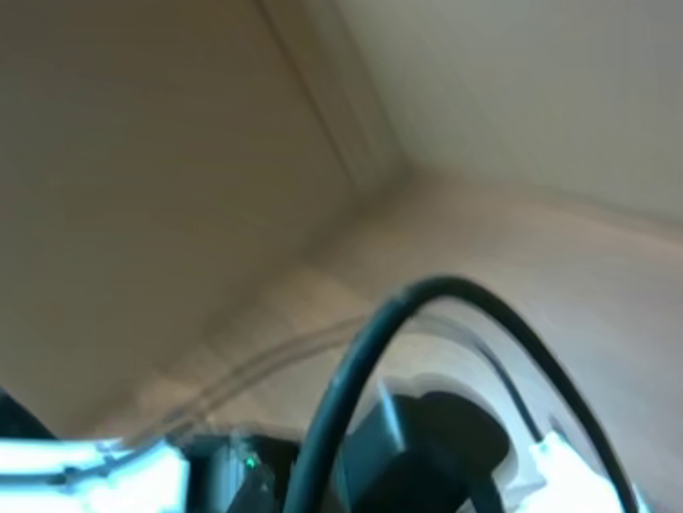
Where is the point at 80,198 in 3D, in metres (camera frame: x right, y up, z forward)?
(-0.389, 0.087, 0.848)

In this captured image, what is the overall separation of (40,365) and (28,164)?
31.9 cm

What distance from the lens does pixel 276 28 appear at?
922 mm

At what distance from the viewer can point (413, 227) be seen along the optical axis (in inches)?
38.89

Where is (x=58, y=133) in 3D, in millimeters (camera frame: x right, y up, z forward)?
(-401, 175, 808)

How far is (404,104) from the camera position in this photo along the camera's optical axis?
0.999 m

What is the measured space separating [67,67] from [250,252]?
40.6 centimetres

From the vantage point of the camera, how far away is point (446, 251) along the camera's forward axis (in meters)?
0.905

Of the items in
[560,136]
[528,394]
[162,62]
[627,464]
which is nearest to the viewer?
[627,464]

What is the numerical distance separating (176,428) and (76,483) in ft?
2.056

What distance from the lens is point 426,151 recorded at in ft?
3.441

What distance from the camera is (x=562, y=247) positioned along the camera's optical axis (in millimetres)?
804

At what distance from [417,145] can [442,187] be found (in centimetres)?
8.8

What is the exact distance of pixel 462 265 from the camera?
863 mm

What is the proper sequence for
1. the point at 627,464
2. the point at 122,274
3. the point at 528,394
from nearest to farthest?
the point at 627,464 → the point at 528,394 → the point at 122,274

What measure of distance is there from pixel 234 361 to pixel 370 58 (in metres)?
0.545

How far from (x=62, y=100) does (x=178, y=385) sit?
0.472m

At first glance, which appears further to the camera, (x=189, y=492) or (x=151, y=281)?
(x=151, y=281)

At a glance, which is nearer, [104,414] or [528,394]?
[528,394]

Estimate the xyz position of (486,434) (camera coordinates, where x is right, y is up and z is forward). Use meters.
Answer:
(0.072, -0.089, 0.298)

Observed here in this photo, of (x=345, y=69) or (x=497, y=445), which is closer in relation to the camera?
(x=497, y=445)

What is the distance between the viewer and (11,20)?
0.739 metres

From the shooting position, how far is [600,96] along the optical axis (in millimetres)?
674
